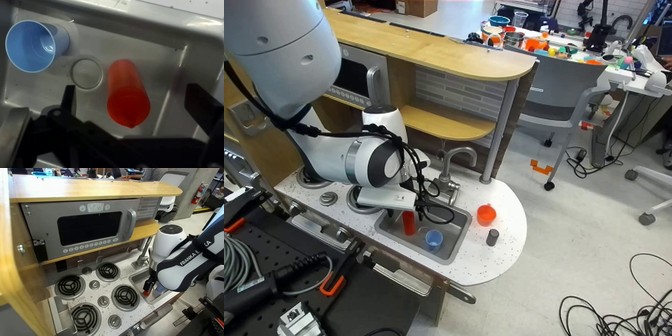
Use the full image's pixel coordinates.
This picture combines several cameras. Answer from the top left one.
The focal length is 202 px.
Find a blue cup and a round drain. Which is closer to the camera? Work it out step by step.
Blue cup: pixel (36, 46), depth ~ 22.3 cm
Round drain: pixel (87, 73), depth ~ 24.6 cm
Depths: 22.3 < 24.6
Answer: blue cup
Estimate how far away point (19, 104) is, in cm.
26.9
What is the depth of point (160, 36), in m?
0.222
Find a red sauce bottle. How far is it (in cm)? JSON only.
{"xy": [127, 93], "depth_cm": 14.7}
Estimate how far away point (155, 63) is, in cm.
22.9
